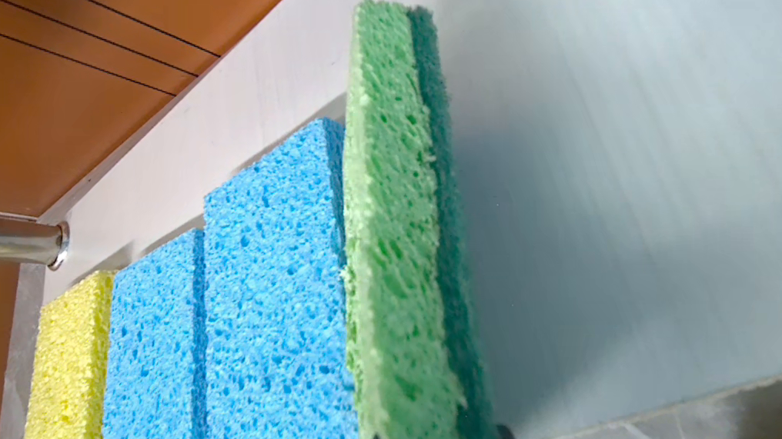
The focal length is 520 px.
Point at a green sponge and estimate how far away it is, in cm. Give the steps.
Location: (399, 268)
Edge pixels: (348, 328), (469, 310)
Span in pixels = sqrt((469 - 348)^2 + (328 - 310)^2) = 122 px
Actual span ≈ 2.2 cm
Depth = focal length * actual span / span in pixels = 520 * 2.2 / 122 = 9.4 cm
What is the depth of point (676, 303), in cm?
12.0
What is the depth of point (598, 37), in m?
0.146
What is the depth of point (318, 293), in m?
0.166
